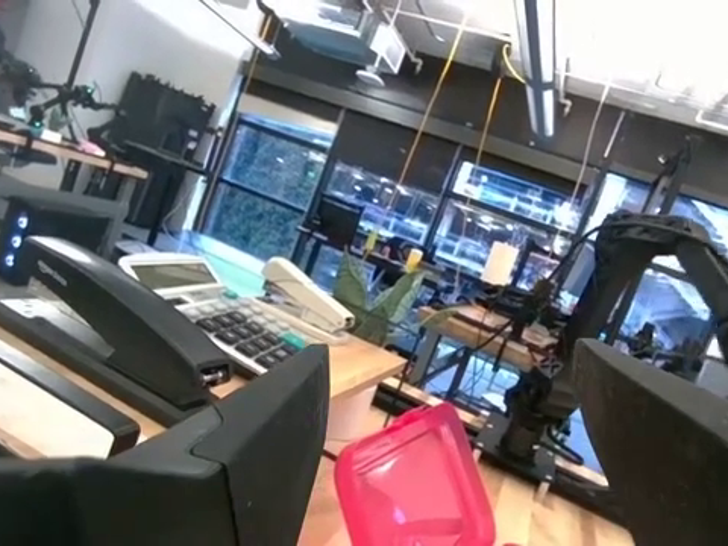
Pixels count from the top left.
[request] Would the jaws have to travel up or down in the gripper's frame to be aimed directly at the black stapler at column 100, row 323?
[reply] down
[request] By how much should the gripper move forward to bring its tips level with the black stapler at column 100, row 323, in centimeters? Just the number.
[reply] 15.1
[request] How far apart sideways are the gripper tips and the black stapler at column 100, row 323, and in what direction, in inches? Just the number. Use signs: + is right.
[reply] -7.2
